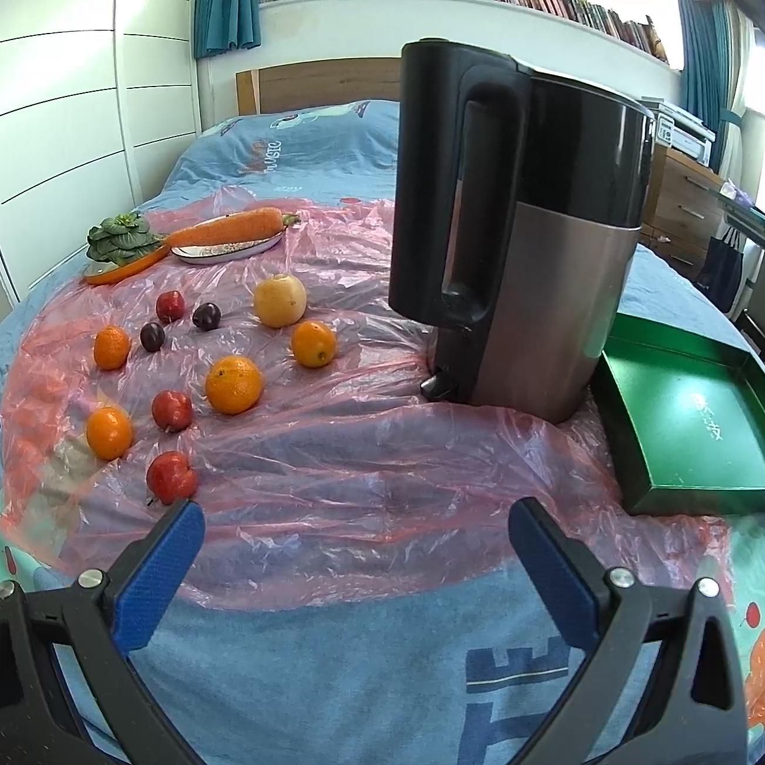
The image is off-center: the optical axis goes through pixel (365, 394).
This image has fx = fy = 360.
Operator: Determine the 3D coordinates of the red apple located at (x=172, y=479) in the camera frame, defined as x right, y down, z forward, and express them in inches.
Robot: [-4.4, 2.0, 7.7]
